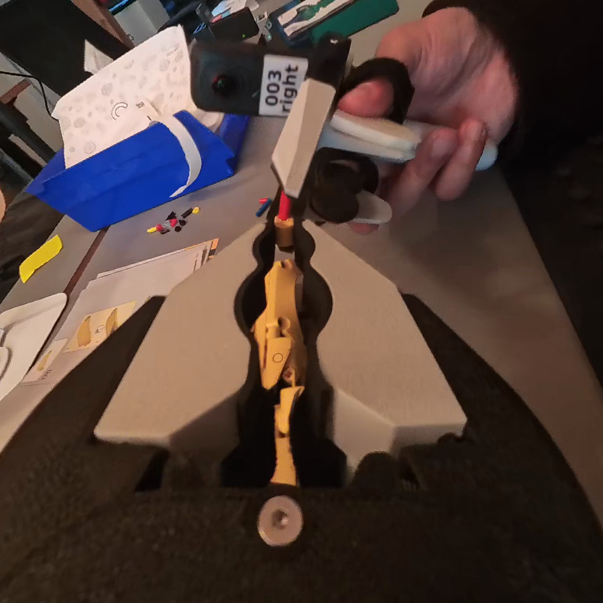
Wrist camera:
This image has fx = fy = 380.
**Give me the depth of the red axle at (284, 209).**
13.7 cm

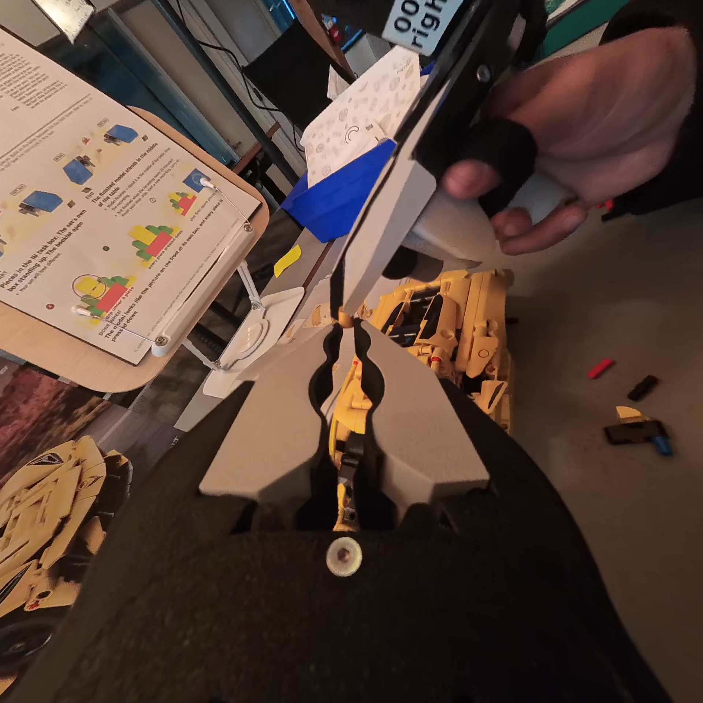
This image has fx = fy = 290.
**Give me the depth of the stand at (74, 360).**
31.7 cm

